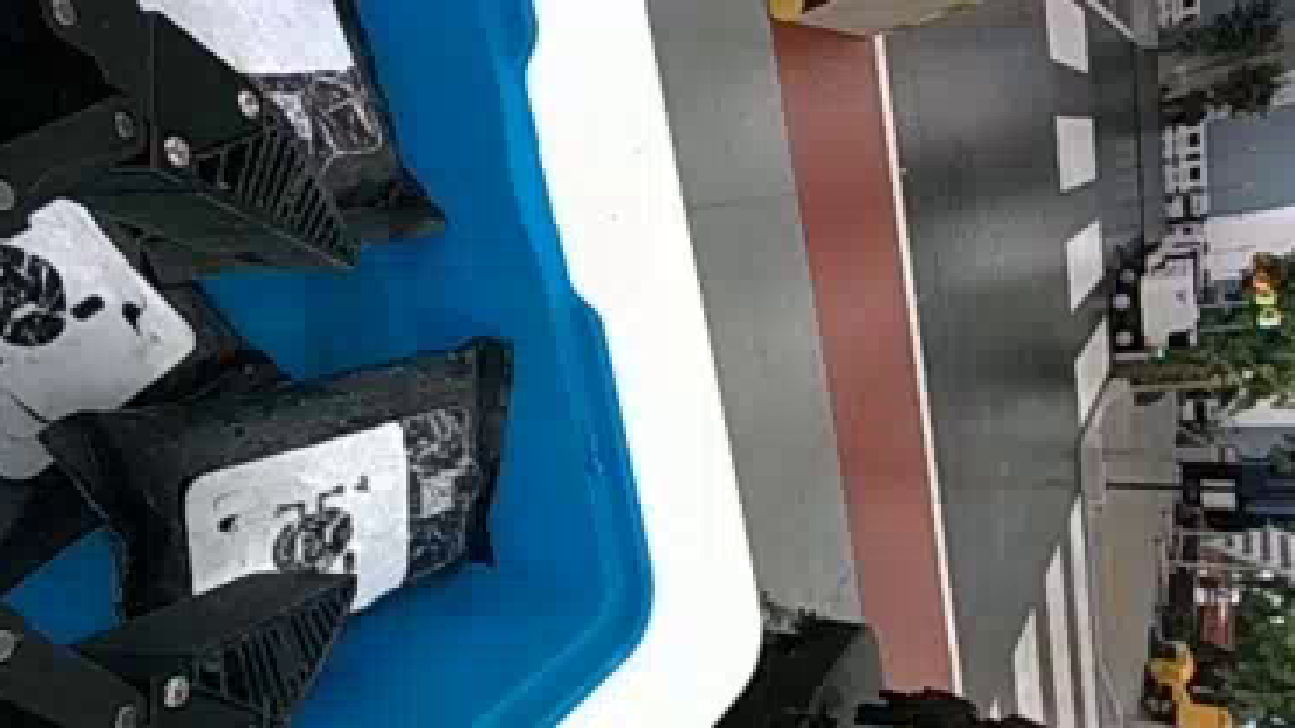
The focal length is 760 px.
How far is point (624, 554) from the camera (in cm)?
26.9
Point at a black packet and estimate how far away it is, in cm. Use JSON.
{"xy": [323, 477], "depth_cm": 20.9}
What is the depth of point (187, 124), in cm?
12.4
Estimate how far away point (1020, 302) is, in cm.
423.5
